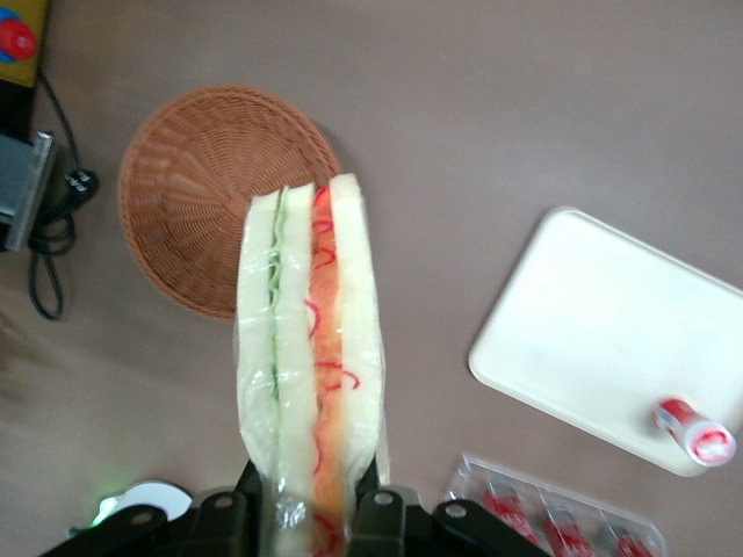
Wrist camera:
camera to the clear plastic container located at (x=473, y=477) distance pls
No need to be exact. 0.67 m, roughly.
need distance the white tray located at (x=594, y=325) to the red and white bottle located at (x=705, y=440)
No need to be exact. About 0.19 m.
